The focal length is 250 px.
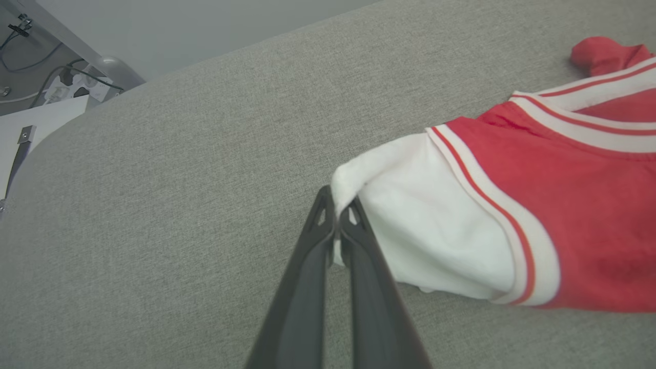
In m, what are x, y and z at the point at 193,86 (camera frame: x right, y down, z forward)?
(-0.123, -0.083, 0.229)

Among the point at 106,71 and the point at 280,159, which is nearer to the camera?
the point at 280,159

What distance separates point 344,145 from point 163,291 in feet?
0.528

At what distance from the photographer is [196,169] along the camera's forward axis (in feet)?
0.634

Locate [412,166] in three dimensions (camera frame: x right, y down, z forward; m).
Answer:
(0.049, -0.006, 0.143)

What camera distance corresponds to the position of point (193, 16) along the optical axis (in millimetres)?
393

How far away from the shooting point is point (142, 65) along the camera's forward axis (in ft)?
1.477

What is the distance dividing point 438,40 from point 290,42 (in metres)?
0.135

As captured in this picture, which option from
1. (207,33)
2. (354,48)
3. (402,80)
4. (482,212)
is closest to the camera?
(482,212)

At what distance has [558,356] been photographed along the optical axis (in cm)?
13.3

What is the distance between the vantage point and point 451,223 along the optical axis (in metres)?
0.125

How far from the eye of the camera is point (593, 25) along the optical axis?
0.207m

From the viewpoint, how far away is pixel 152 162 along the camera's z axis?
20.1cm

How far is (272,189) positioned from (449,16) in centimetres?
22.7

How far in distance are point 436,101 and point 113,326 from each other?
0.283 meters

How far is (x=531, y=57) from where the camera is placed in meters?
0.198

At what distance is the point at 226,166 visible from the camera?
190mm

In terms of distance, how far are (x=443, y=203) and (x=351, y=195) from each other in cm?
6.6

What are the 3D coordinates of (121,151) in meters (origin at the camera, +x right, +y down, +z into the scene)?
(-0.177, -0.021, 0.211)

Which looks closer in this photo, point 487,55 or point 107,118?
point 487,55

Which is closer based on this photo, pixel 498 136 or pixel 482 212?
pixel 482 212

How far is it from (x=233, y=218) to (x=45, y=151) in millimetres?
231

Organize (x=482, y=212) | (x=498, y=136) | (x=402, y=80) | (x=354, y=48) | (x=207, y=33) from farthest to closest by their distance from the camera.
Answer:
(x=207, y=33) > (x=354, y=48) > (x=402, y=80) > (x=498, y=136) > (x=482, y=212)
